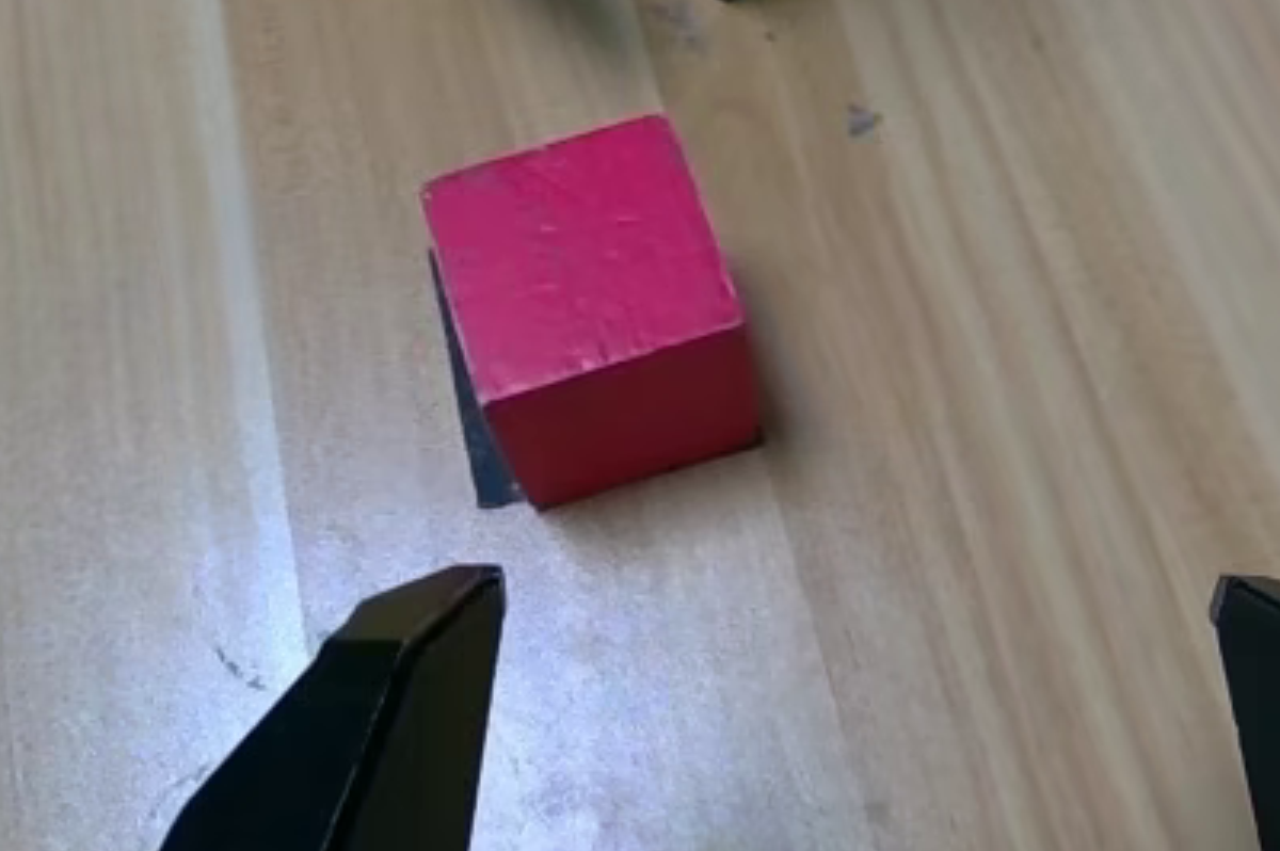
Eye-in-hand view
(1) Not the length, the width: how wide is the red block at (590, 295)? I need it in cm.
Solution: About 4.0 cm.
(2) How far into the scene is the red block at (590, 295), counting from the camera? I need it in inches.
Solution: About 7.0 in.
